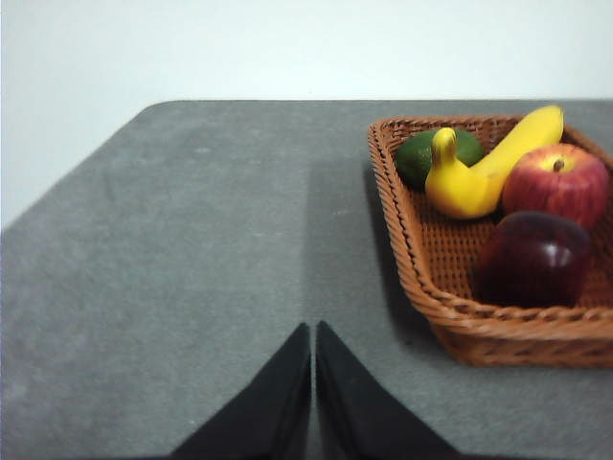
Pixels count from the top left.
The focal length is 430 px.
To shift a zoomed-in viewing window from the green fruit located at (x=421, y=152) over to the red apple located at (x=556, y=182), would the window move right or left?
right

Using a heat-style depth colormap where near is light and far is dark, would the plum located at (x=532, y=259) or the green fruit located at (x=421, y=152) be the darker patch? Answer the green fruit located at (x=421, y=152) or the plum located at (x=532, y=259).
the green fruit

Which side of the green fruit located at (x=421, y=152), right or left in the camera view, faces away from the plum located at (x=532, y=259)?
left

